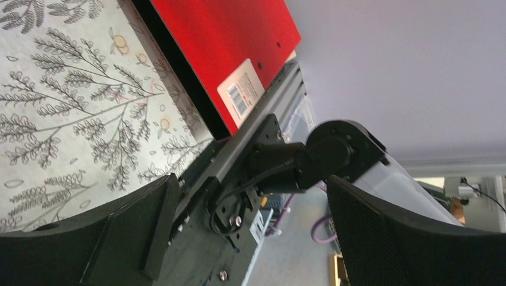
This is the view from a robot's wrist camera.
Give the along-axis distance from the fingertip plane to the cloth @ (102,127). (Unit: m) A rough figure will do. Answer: 0.04 m from the fingertips.
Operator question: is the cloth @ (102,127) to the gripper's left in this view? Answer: yes
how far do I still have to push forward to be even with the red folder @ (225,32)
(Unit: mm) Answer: About 164 mm, forward only.
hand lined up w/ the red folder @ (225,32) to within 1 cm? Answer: no
